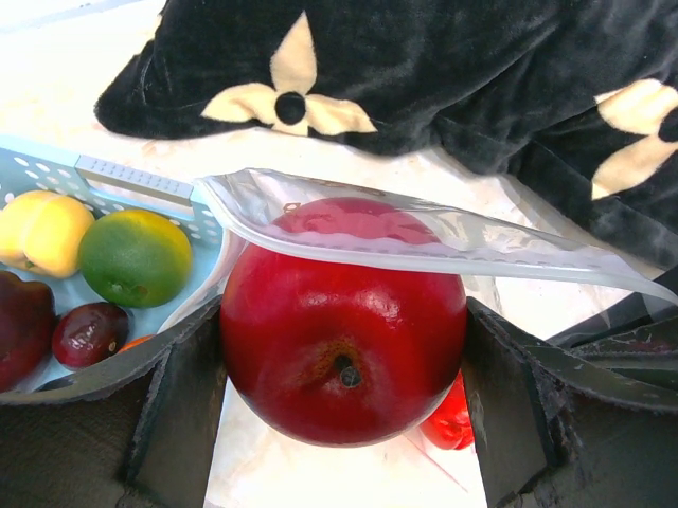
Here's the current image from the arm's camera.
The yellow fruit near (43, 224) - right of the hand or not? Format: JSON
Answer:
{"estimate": false}
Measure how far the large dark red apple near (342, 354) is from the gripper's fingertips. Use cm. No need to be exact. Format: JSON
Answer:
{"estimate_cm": 4}
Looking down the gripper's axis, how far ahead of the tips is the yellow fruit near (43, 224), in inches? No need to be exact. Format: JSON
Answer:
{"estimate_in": 5}
